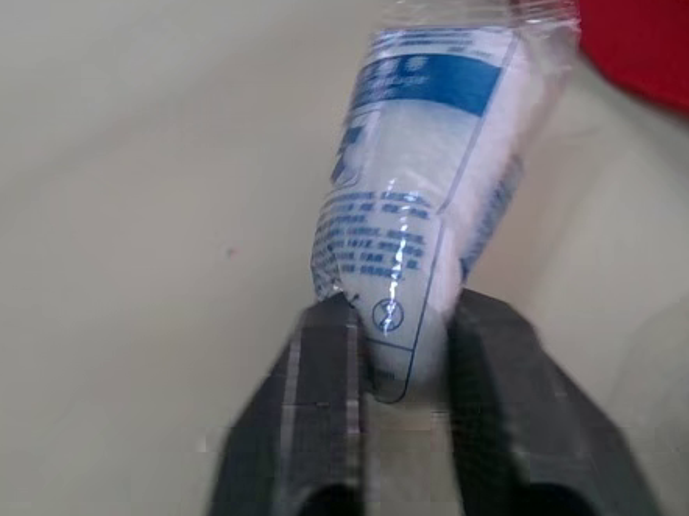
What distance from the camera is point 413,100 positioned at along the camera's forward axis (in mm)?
98

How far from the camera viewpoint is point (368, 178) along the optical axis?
9.6 centimetres

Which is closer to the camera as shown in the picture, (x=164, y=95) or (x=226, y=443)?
(x=226, y=443)

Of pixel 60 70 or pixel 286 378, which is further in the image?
pixel 60 70

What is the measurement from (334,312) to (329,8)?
9.9 centimetres

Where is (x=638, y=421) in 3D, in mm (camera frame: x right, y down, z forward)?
(47, 26, 97)

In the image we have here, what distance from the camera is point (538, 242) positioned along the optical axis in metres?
0.114

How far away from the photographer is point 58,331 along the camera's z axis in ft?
0.394

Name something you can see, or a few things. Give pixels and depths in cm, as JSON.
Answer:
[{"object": "white-and-blue wrapped packet", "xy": [434, 200], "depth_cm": 9.1}]

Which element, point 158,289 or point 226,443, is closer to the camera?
point 226,443

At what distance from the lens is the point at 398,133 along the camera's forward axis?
0.318ft

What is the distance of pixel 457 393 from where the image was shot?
0.268ft

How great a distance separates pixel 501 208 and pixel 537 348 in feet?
0.113

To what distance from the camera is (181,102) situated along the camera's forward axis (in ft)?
0.477

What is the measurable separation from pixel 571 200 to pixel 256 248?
63 millimetres

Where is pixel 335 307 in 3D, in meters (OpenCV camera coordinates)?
(-0.001, 0.007, 0.087)

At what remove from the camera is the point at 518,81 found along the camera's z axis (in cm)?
10.1
